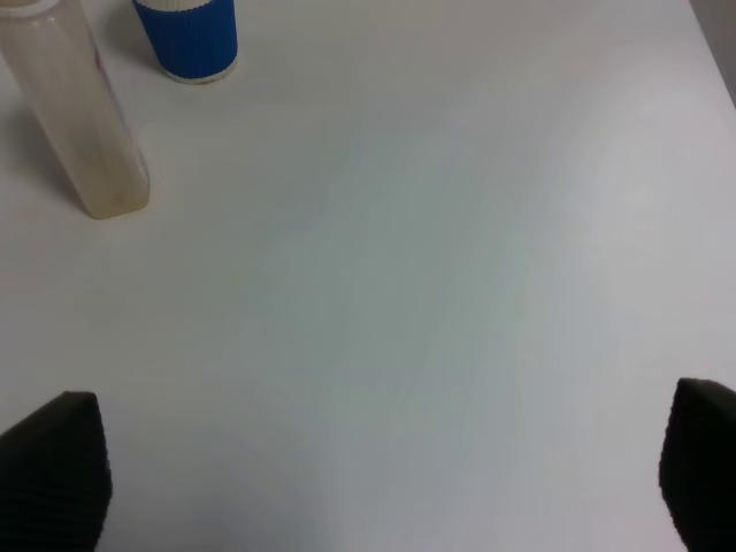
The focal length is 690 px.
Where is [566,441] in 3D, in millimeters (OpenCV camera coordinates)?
(100, 80, 347)

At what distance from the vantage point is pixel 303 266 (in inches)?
16.17

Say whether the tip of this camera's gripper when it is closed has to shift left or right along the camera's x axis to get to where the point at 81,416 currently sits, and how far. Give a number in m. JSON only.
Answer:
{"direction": "left", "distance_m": 0.049}

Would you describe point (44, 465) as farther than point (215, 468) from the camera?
No

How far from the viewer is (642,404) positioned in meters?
0.36

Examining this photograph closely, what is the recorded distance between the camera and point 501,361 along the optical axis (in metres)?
0.37

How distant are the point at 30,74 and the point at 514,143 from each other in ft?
0.97

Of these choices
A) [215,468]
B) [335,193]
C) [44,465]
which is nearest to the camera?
[44,465]

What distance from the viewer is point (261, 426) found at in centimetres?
35.1

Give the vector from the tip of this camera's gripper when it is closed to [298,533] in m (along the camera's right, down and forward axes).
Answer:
(-0.035, 0.085, 0.200)

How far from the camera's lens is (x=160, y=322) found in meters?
0.39

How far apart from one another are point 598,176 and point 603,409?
0.17m

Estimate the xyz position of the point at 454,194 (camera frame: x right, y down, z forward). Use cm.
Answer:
(5.8, -5.5, 44.6)

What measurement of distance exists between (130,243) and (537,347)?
246mm

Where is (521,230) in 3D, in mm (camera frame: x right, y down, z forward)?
(96, -31, 428)

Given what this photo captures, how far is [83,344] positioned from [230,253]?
0.10m

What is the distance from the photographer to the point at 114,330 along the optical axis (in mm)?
384

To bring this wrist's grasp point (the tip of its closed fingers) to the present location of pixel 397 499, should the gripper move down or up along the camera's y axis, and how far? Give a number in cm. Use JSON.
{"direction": "down", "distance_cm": 7.3}

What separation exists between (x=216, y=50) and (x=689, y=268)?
33.7 cm

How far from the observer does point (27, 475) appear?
0.09 m

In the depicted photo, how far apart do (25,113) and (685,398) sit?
0.48 meters

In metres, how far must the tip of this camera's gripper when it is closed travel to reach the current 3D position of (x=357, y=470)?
0.23

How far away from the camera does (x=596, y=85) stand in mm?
511

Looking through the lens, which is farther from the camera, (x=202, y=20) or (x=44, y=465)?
(x=202, y=20)

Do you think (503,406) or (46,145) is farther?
(46,145)

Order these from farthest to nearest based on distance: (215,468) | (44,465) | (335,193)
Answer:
(335,193) > (215,468) > (44,465)

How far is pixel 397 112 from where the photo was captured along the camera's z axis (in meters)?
0.49
